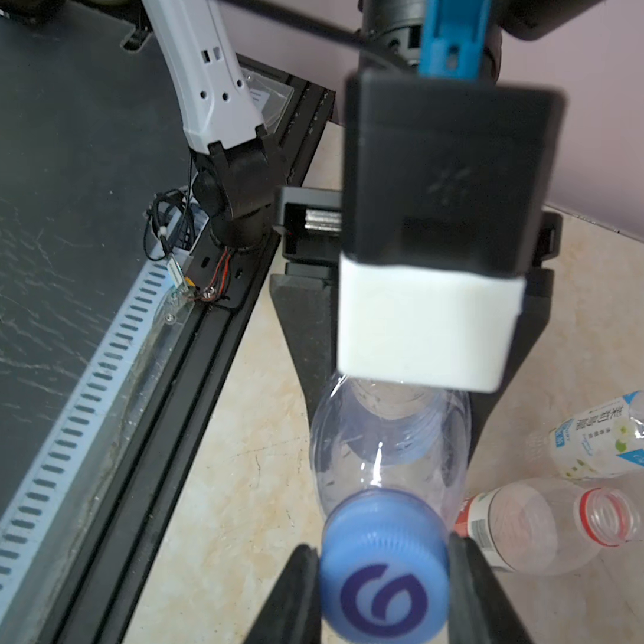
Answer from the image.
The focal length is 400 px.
Question: If a plate must go to the right of both the cap at (384, 561) and the taller white-green-labelled bottle at (628, 435) in the image, which one must it go beside, the cap at (384, 561) or the taller white-green-labelled bottle at (628, 435)?
Answer: the taller white-green-labelled bottle

Question: If the cap at (384, 561) shifted slightly right in the frame, would the horizontal distance between the cap at (384, 561) and the taller white-green-labelled bottle at (628, 435) shrink?
Answer: yes

Question: If the taller white-green-labelled bottle at (628, 435) and the cap at (384, 561) swapped places, would the taller white-green-labelled bottle at (628, 435) look bigger to the camera afterward?
Answer: yes

Question: Which statement about distance from the camera is true: the cap at (384, 561) is nearer or the taller white-green-labelled bottle at (628, 435) is nearer?
Answer: the cap is nearer

